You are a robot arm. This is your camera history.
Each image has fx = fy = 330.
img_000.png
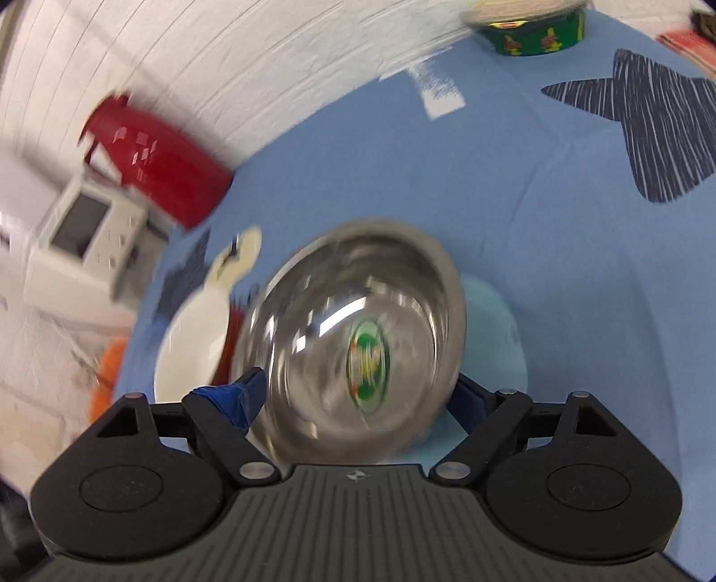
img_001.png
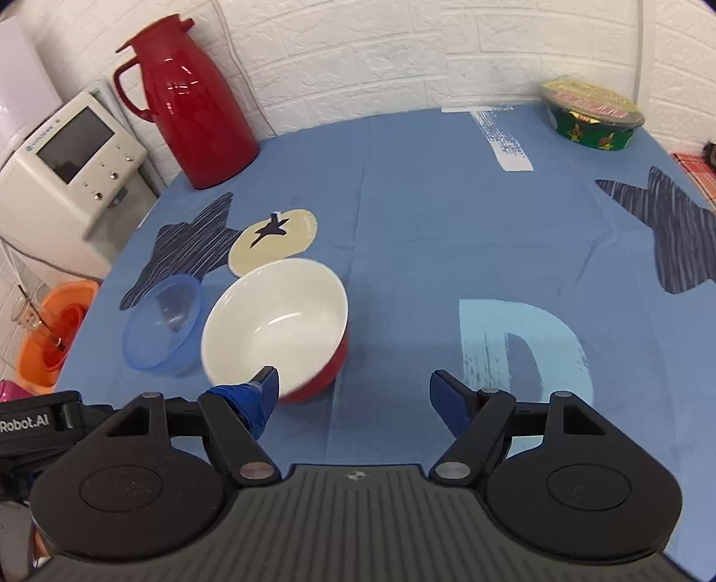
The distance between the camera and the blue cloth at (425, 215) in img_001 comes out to 31.5 cm.
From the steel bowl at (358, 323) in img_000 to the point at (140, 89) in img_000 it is 60.2 cm.
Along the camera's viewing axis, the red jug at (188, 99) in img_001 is 38.5 cm out.
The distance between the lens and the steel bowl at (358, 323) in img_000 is 14.8 cm.
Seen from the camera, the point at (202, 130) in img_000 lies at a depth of 51.4 cm.
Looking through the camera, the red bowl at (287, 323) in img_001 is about 25.8 cm away.
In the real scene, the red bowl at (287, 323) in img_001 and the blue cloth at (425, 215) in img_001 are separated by 16.7 cm, point to point.
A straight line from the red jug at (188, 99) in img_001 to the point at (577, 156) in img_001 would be 53.8 cm long.
